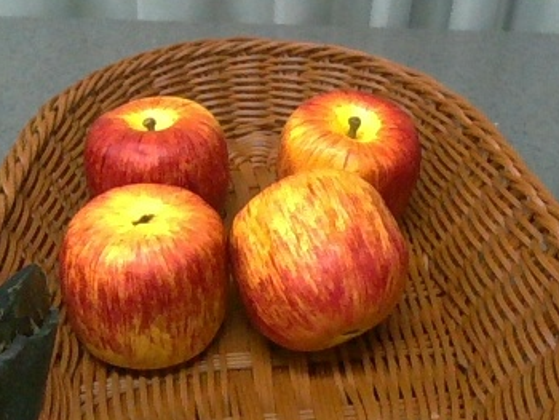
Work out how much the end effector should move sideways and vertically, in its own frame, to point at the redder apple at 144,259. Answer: 45 mm to the left; 82 mm down
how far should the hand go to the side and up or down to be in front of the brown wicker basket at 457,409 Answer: 72 mm to the right; 140 mm down
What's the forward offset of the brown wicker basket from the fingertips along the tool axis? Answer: 80 mm
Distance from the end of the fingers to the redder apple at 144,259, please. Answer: 136 mm
